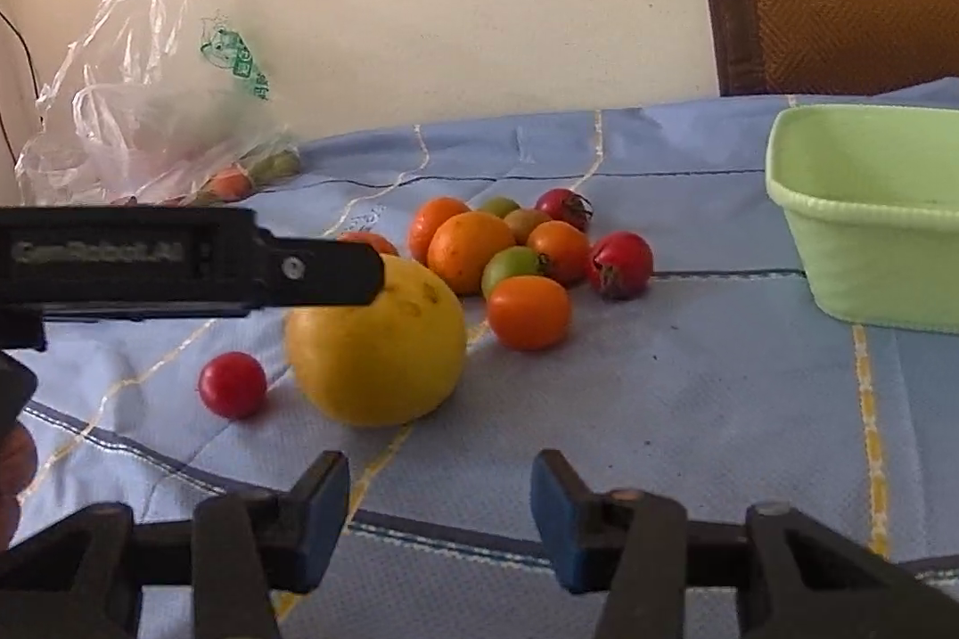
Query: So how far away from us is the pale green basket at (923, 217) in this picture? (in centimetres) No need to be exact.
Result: Around 17 cm.
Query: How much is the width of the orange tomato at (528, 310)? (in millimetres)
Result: About 32 mm.
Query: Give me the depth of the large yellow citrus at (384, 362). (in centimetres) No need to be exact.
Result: Roughly 21 cm.
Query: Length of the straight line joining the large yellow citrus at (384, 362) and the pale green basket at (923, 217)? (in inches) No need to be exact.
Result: Approximately 7 in.
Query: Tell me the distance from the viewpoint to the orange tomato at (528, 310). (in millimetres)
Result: 250 mm.
